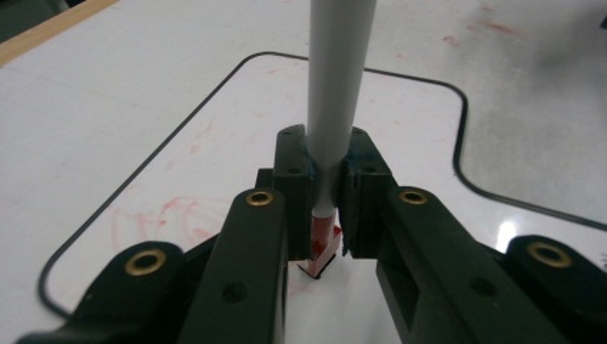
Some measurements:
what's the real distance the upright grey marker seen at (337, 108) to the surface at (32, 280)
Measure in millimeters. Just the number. 158
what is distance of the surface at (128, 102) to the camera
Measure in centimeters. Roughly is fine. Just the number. 22
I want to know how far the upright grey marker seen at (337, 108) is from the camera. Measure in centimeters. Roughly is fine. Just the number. 8
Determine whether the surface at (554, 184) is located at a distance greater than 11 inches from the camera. No.
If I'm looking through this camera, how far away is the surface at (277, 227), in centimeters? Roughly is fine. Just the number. 7
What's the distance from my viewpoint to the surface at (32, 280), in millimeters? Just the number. 139
